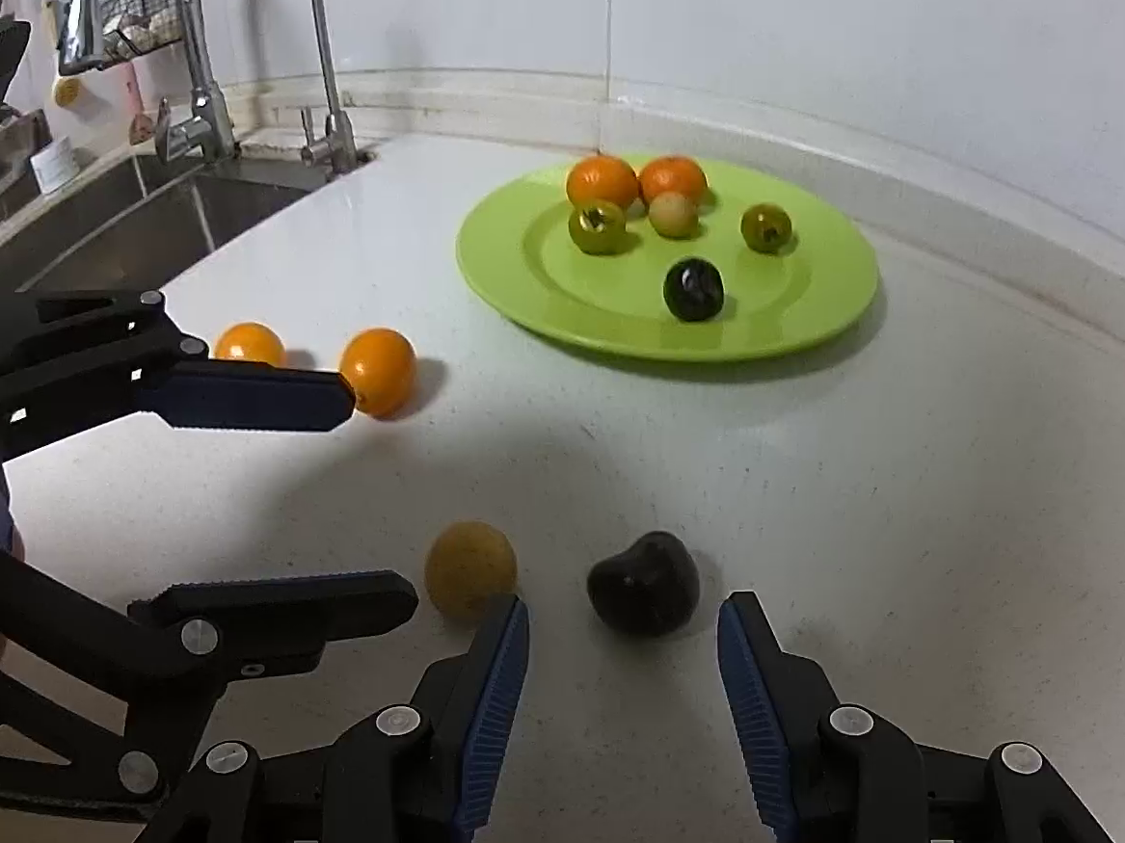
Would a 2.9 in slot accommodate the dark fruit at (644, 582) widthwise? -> yes
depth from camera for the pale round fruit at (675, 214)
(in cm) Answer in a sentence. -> The range from the camera to the pale round fruit at (675, 214) is 30.2 cm.
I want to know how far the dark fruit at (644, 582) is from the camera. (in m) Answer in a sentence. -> Relative to the camera, the dark fruit at (644, 582) sits at a depth of 0.153 m.
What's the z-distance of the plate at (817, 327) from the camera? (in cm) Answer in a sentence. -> The distance between the lens and the plate at (817, 327) is 24.1 cm.
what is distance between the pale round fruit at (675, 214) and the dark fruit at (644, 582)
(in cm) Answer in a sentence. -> The estimated distance from the dark fruit at (644, 582) to the pale round fruit at (675, 214) is 22.1 cm.
